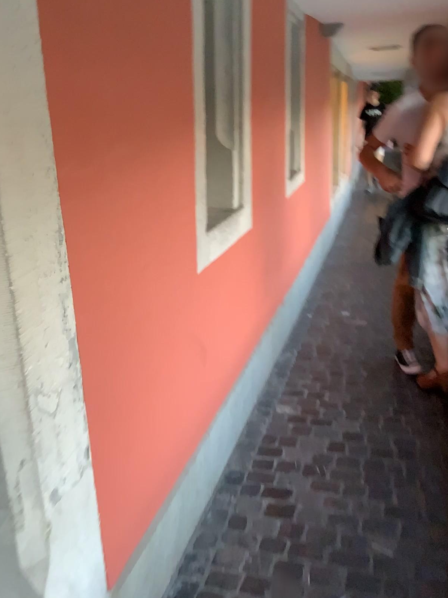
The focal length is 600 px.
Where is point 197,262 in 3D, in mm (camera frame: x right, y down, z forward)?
(-95, -129, 2130)

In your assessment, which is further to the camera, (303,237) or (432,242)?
(303,237)

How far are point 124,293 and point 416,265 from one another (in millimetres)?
1903

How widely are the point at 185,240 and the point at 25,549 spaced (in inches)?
41.2

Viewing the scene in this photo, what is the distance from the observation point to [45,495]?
122 cm

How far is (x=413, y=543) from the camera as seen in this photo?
1.96 m

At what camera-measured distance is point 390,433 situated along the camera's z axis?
2.64 metres

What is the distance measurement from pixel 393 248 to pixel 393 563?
4.64 ft

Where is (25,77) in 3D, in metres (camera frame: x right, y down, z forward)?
(-0.36, -0.40, 1.08)

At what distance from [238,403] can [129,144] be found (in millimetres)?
1589

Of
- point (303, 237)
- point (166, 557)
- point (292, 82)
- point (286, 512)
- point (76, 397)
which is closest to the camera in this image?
point (76, 397)

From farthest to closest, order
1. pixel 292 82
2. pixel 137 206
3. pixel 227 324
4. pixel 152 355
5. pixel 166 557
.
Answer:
pixel 292 82 > pixel 227 324 > pixel 166 557 > pixel 152 355 > pixel 137 206

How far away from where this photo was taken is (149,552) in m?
1.75

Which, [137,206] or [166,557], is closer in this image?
[137,206]

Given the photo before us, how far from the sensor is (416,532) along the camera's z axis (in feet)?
6.62

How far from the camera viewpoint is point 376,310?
168 inches

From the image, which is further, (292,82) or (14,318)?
(292,82)

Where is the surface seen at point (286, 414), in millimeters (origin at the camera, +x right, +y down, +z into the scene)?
(298, 545, 2853)

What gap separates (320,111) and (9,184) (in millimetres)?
4247

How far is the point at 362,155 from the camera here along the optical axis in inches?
122

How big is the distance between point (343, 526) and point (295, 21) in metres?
3.25

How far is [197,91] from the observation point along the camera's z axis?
80.0 inches

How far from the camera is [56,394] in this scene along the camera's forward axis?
1251 millimetres
